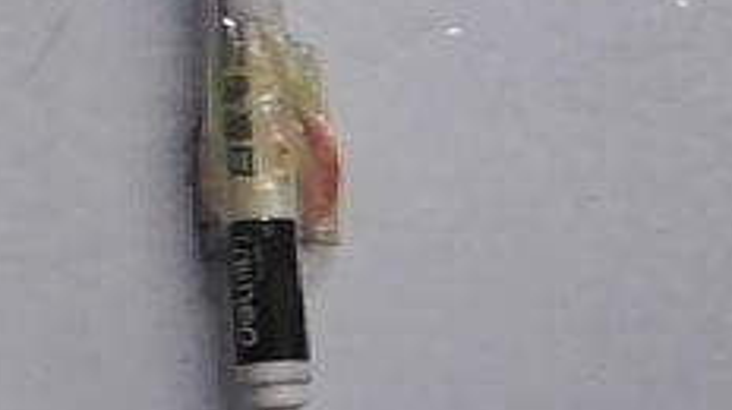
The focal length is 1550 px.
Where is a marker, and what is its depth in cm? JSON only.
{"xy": [253, 64], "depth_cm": 31.3}
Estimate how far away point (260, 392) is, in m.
0.299
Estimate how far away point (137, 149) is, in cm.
33.2
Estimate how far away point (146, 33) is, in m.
0.340
